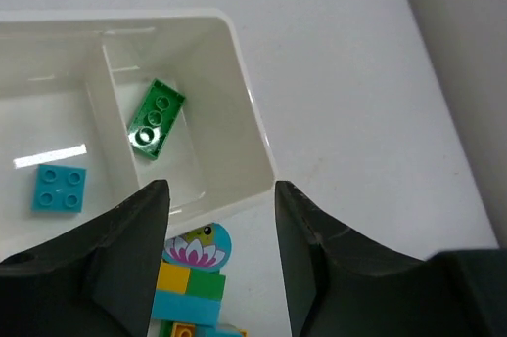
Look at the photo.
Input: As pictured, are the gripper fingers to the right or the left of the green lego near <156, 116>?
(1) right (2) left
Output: 1
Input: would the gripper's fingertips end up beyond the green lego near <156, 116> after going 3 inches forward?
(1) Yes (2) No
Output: 2
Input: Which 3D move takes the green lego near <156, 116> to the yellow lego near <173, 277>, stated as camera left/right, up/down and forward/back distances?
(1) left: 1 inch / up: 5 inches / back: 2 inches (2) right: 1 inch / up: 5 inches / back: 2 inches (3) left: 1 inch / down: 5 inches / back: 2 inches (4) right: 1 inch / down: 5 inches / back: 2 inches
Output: 4
